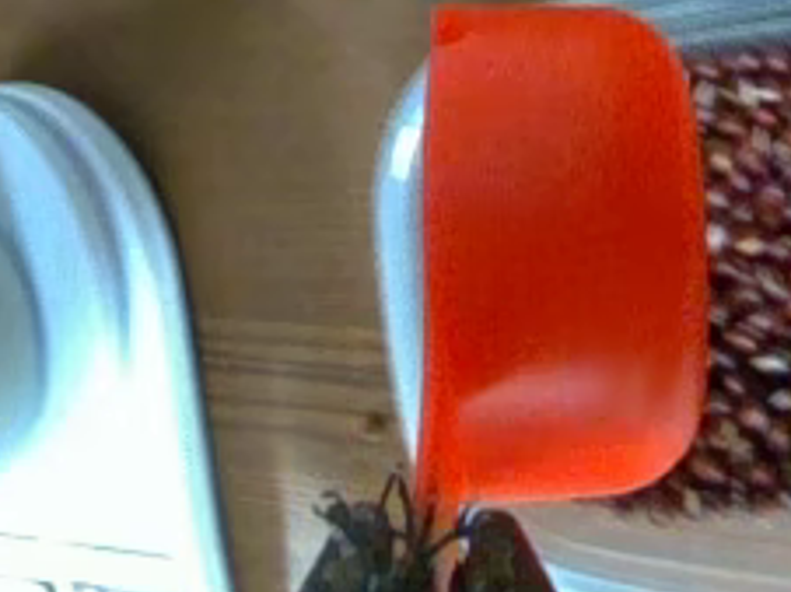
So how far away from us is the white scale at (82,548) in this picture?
~394 millimeters.
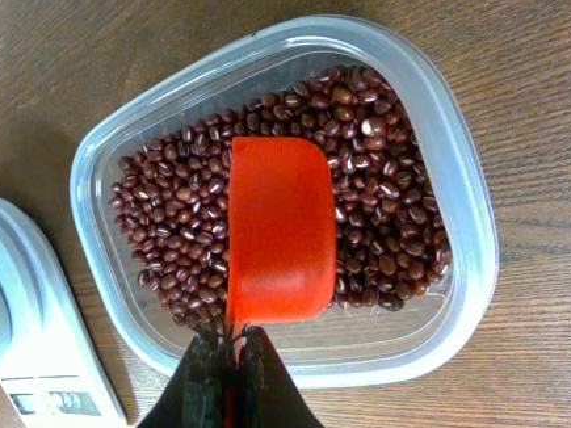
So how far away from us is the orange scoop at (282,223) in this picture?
~105 millimeters.
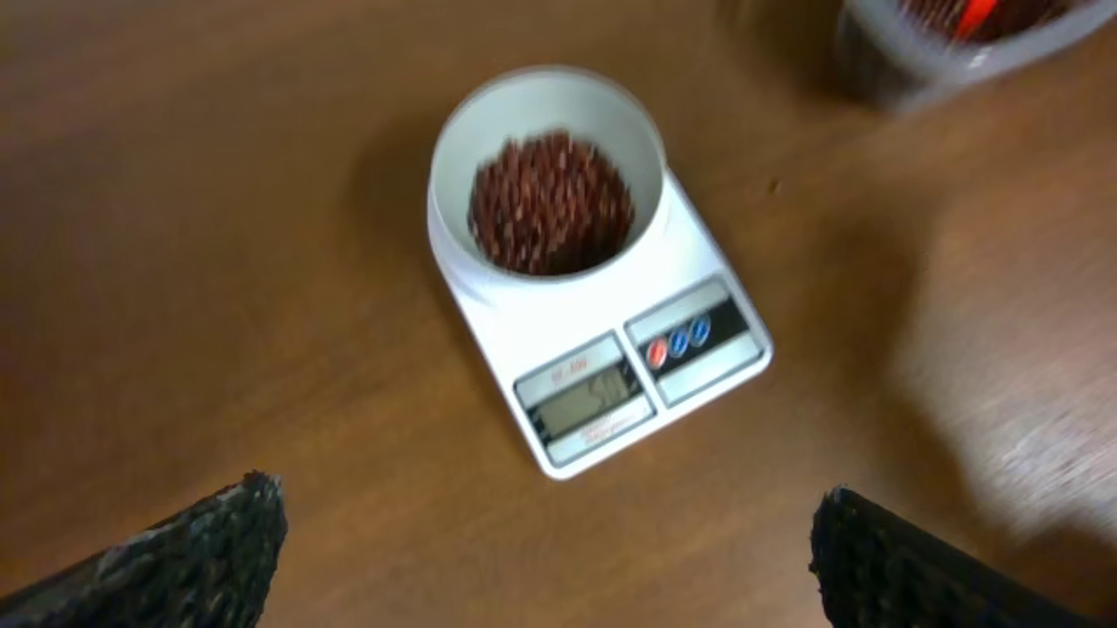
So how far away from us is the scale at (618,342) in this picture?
~333 millimeters.
